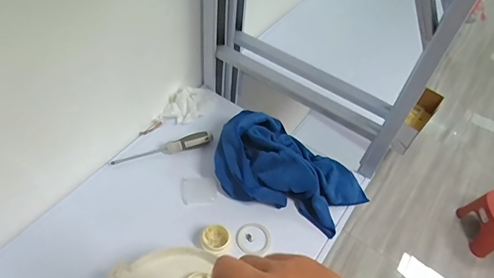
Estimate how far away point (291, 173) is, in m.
0.617
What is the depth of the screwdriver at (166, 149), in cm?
69.4
